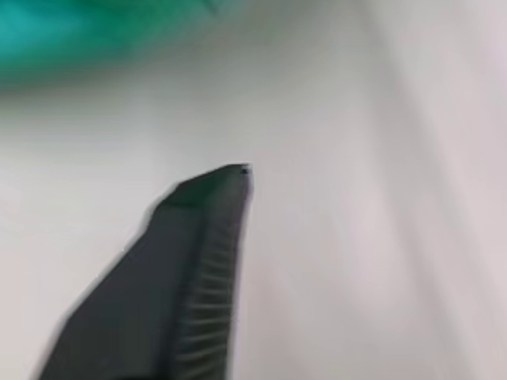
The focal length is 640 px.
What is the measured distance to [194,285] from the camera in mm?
70

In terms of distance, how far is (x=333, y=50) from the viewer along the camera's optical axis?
20.0cm

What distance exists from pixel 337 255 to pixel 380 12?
0.08 meters

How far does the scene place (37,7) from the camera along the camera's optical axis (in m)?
0.17

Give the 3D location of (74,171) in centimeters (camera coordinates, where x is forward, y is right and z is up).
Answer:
(17.6, -4.7, 0.5)

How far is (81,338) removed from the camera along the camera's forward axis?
6.7cm

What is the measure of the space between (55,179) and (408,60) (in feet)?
0.38

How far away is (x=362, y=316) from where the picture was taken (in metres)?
0.19

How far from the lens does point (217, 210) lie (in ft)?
0.27

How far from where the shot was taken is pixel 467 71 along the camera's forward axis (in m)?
0.21

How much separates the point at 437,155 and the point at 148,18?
9.8cm

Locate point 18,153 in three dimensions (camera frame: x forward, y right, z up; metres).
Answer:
(0.175, -0.062, 0.010)

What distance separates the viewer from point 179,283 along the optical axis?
69 millimetres

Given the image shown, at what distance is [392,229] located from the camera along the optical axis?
194 mm

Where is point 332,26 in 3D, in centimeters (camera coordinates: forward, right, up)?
(20.1, 2.6, 5.3)

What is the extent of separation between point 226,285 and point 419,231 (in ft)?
0.41

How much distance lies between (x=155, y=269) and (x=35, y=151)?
11.6cm
